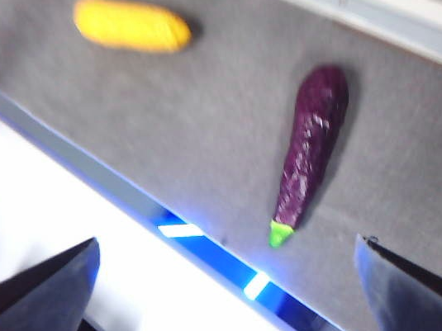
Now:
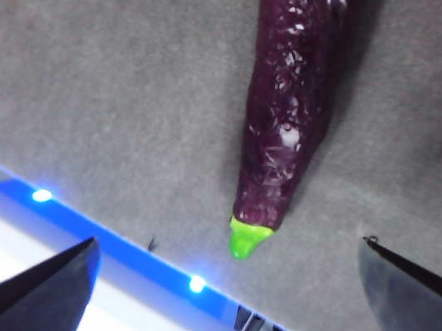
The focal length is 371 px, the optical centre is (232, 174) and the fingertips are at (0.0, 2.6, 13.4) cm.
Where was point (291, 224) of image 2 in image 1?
[303, 232]
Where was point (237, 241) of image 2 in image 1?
[273, 235]
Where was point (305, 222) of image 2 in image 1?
[311, 231]
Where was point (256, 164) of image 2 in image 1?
[286, 192]
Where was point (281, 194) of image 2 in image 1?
[298, 209]
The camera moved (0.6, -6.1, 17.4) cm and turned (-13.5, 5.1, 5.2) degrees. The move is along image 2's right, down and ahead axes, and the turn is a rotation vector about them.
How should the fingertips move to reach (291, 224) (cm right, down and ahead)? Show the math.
In image 1: (303, 232)
Lens distortion: small
Without the rotation = (303, 232) rotated by (13.5, -5.1, -5.2) degrees = (270, 139)
Disparity in y = 139 - 224 = -85 px
Pixels from centre = 139 - 174 = -35 px
Depth = (focal length * move down - pixels from centre * move ahead) / disparity = (371 * (-6.1) - (-35) * 17.4) / (-85) = (-2263.1 - (-609)) / (-85) = -1654.1 / (-85) = 19.5 cm
Right of the camera = (x - centre x) * depth / focal length = (291 - 232) * 19.5 / 371 = 3.1 cm
Down from the camera = (y - centre y) * depth / focal length = (224 - 174) * 19.5 / 371 = 2.6 cm
From the fingertips = (right, down, depth) - fingertips = (3.1, 2.6, 19.5) - (0.0, 2.6, 13.4) = (3.1, 0.0, 6.1) cm
Is that point where the fingertips would close? no
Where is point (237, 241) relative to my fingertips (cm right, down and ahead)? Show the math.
In image 1: (273, 235)
Lens distortion: small
Without the rotation = (273, 235) rotated by (13.5, -5.1, -5.2) degrees = (241, 145)
Disparity in y = 145 - 241 = -96 px
Pixels from centre = 145 - 174 = -29 px
Depth = (focal length * move down - pixels from centre * move ahead) / disparity = (371 * (-6.1) - (-29) * 17.4) / (-96) = (-2263.1 - (-504.6)) / (-96) = -1758.5 / (-96) = 18.3 cm
Right of the camera = (x - centre x) * depth / focal length = (237 - 232) * 18.3 / 371 = 0.2 cm
Down from the camera = (y - centre y) * depth / focal length = (241 - 174) * 18.3 / 371 = 3.3 cm
From the fingertips = (right, down, depth) - fingertips = (0.2, 3.3, 18.3) - (0.0, 2.6, 13.4) = (0.2, 0.7, 4.9) cm
Is that point where the fingertips would close? no
